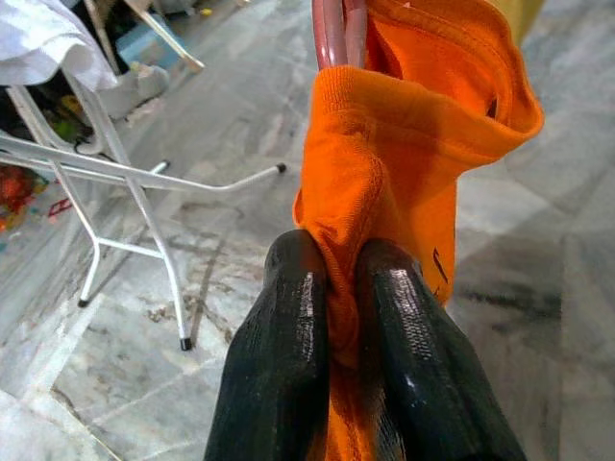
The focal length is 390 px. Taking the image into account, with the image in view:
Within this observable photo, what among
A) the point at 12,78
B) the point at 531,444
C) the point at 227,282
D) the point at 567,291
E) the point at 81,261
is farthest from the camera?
the point at 81,261

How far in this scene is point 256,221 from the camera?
1089 mm

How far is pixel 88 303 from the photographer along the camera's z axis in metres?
1.17

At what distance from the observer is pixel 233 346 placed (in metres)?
0.07

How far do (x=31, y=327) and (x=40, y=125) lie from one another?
678 mm

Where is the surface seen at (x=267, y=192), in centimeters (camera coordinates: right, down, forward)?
(-13.0, -10.6, 113.1)

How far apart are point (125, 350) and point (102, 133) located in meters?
0.56

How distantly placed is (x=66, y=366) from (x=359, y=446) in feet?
4.11

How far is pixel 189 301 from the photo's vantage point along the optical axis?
3.379 feet

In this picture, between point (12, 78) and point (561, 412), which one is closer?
point (12, 78)

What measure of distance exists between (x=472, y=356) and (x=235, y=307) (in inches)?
37.20

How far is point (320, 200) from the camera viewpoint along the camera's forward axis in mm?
84

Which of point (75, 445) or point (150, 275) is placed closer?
point (75, 445)

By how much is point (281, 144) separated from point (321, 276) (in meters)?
1.19

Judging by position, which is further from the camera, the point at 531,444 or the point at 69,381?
the point at 69,381

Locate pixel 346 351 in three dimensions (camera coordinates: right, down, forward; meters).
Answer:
(0.007, 0.026, 0.081)

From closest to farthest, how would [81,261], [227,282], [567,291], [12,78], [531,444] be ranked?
[12,78], [531,444], [567,291], [227,282], [81,261]

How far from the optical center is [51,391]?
1041 mm

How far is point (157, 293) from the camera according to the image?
1.09 m

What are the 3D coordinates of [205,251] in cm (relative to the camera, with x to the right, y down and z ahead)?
(-30.6, 6.4, 110.4)

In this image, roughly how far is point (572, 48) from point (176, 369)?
1.29 metres

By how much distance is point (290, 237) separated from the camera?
0.08 meters

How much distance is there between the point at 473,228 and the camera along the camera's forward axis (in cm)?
87.7
